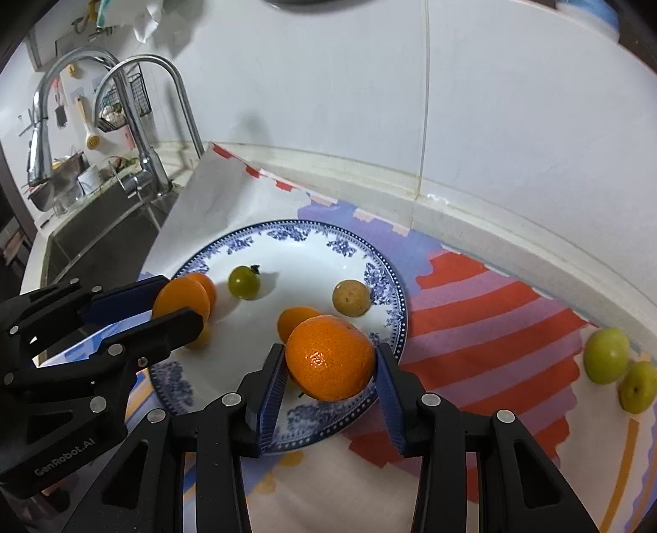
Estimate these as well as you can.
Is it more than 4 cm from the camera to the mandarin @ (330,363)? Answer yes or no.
yes
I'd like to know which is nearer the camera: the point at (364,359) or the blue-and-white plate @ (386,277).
the point at (364,359)
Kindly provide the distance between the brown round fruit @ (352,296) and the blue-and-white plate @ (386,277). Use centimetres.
3.9 cm
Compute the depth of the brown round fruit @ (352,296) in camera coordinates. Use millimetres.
187 mm
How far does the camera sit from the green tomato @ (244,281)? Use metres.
0.205 m
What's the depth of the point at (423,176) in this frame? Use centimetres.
22.2 cm
